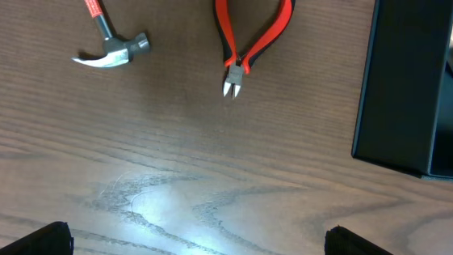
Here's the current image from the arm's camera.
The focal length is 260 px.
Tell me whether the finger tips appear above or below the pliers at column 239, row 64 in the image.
below

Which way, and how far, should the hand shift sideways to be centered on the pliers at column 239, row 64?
3.5 centimeters to the right

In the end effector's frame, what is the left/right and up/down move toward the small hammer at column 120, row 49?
6.8 centimeters to the left, 4.8 centimeters up

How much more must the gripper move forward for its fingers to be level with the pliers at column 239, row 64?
17.3 centimeters

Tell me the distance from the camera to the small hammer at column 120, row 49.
22.2 centimeters

